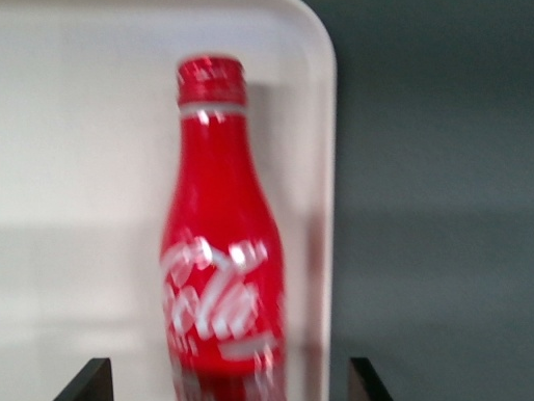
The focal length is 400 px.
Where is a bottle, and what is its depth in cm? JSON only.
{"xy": [221, 254], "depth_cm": 15.3}
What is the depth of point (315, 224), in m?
0.198
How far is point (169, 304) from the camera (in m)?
0.161
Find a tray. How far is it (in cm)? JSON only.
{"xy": [46, 134], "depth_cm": 19.0}
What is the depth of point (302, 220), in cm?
19.9
